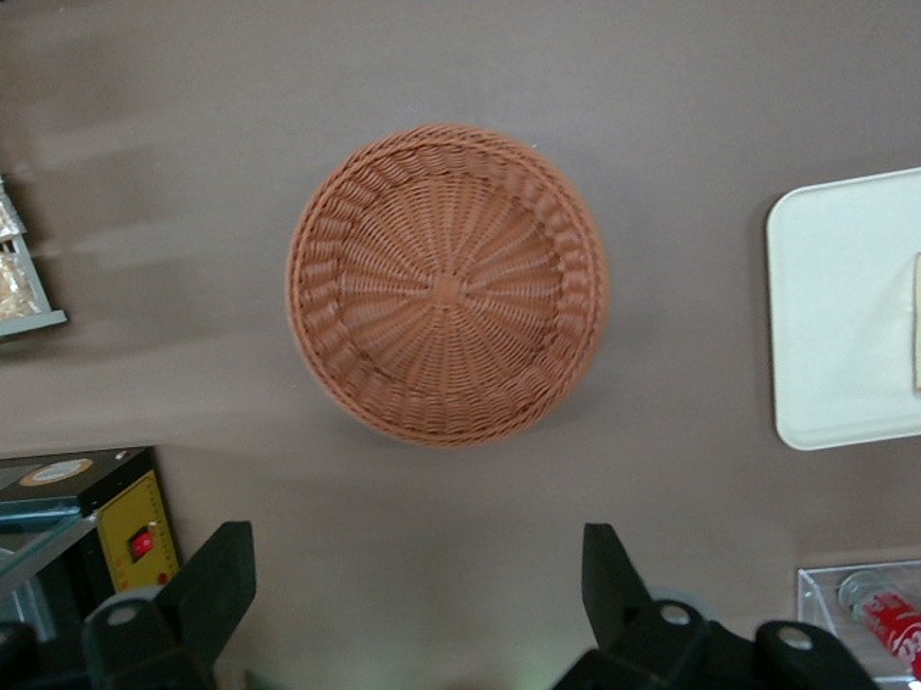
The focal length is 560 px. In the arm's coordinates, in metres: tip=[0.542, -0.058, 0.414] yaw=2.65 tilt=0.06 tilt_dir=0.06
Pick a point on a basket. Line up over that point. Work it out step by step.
Basket: at (448, 283)
Spot straight below the gripper: (471, 325)
Error right in the picture ≈ -0.022 m
Error up in the picture ≈ 0.041 m
Picture right, in the arm's axes = (cos(yaw), sin(yaw)) = (cos(2.65), sin(2.65)) = (-0.882, 0.472)
Picture up, in the arm's axes = (-sin(yaw), cos(yaw)) = (-0.472, -0.882)
Move = error right * picture right + error up * picture up = -0.022 * (-0.882, 0.472) + 0.041 * (-0.472, -0.882) = (0.000, -0.047) m
New position = tip + move = (0.542, -0.058) + (0.000, -0.047) = (0.542, -0.105) m
Distance to move = sqrt(0.000^2 + (-0.047)^2) = 0.047 m
Lined up before the move (within 0.02 m)? 0.047 >= 0.02, so no
